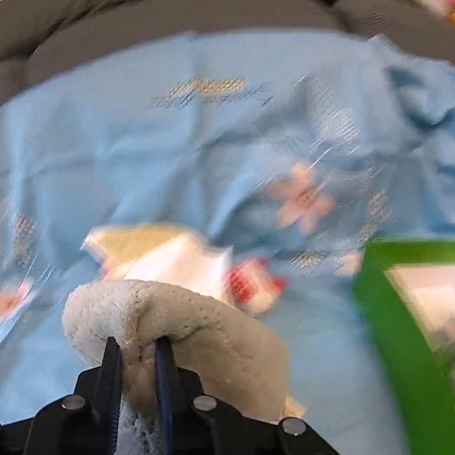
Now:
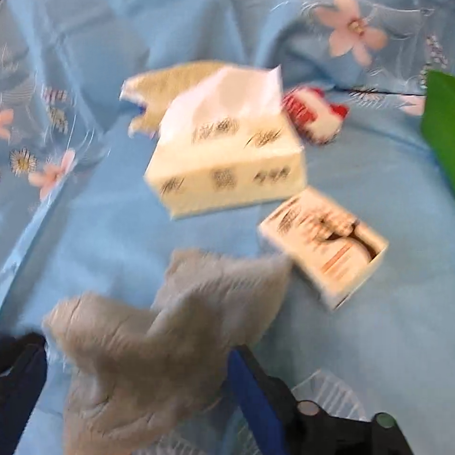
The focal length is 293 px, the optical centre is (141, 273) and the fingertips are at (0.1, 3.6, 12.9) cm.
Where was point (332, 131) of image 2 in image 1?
[269, 304]
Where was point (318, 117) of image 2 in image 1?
[257, 293]
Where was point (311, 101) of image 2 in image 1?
[254, 277]
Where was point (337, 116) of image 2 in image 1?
[275, 290]
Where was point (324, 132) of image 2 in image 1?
[261, 308]
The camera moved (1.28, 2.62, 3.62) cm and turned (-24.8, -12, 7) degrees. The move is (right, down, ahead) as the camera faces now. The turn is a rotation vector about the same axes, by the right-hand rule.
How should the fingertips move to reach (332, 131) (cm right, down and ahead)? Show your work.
In image 1: (269, 304)
Lens distortion: too large to triangulate
Depth ≈ 19.8 cm
Right of the camera ≈ 17.3 cm
Down from the camera ≈ -12.9 cm
Offset = (right, down, depth) - fingertips = (17.3, -12.9, 19.8) - (0.1, 3.6, 12.9) = (17.2, -16.5, 6.9) cm
Between the fingers? no
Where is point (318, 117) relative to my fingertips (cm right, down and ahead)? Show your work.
In image 1: (257, 293)
Lens distortion: too large to triangulate
Depth ≈ 19.8 cm
Right of the camera ≈ 15.9 cm
Down from the camera ≈ -14.0 cm
Offset = (right, down, depth) - fingertips = (15.9, -14.0, 19.8) - (0.1, 3.6, 12.9) = (15.8, -17.6, 6.9) cm
Between the fingers? no
